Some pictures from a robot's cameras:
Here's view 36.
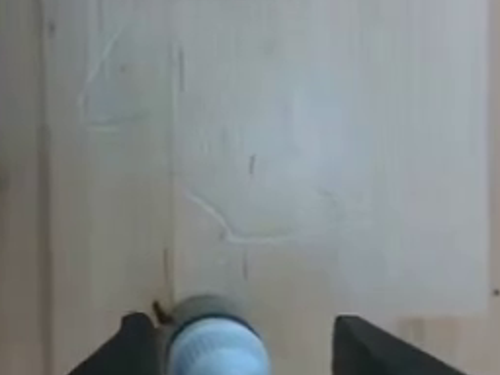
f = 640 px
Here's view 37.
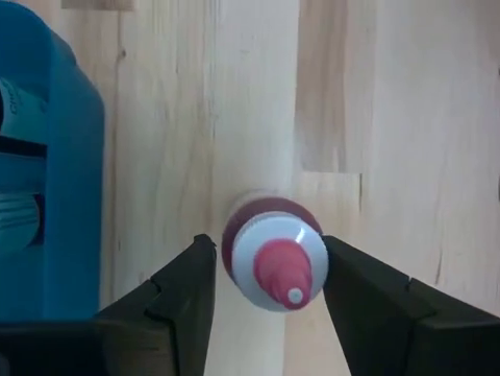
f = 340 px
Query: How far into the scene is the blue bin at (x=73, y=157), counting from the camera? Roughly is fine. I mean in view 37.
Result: I'd say 14 centimeters.
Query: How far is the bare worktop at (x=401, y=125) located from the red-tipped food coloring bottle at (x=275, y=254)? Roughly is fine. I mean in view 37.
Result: It comes to 14 centimeters.
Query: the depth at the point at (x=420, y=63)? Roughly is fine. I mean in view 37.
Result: Approximately 19 centimeters.
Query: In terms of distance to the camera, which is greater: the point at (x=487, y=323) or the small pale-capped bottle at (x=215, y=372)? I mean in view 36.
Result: The point at (x=487, y=323) is the farther one.
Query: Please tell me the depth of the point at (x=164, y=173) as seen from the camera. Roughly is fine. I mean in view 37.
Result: 19 centimeters.
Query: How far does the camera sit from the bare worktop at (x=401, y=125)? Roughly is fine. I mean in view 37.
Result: The camera is 19 centimeters from the bare worktop at (x=401, y=125).
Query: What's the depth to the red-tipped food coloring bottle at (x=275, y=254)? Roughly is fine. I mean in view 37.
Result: The red-tipped food coloring bottle at (x=275, y=254) sits about 9 centimeters away.
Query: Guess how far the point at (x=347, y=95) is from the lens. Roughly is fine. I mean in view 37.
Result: Estimated at 19 centimeters.
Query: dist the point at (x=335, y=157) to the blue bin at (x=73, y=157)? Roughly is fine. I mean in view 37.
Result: The distance is about 13 centimeters.
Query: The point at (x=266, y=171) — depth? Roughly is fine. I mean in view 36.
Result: I'd estimate 14 centimeters.
